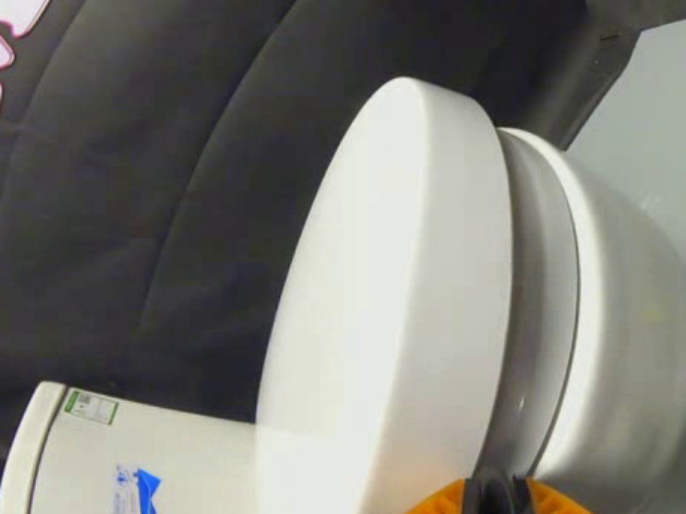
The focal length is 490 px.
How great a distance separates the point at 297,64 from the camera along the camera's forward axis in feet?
2.355

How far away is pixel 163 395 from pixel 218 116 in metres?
0.636

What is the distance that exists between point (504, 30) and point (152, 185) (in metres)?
0.653

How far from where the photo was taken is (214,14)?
2.173ft

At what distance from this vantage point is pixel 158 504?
1.287ft

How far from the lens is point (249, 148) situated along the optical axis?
0.770m

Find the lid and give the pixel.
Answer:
(384, 334)

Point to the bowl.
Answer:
(615, 334)

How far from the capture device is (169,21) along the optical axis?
658mm

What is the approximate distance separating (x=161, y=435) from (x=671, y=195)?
2.188 ft

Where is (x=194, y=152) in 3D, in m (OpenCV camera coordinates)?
(-0.251, -0.192, 0.761)

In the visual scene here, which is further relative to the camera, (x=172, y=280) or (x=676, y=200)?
(x=172, y=280)

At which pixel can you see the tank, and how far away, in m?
[130, 513], 0.378 m

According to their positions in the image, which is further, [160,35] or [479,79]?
[479,79]

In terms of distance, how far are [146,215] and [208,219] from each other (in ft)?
0.367

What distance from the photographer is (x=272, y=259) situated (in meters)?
0.863

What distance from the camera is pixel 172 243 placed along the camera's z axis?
2.701 feet

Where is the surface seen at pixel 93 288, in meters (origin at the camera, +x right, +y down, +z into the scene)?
(-0.480, 0.053, 0.836)

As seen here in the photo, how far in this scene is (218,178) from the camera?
0.785 meters
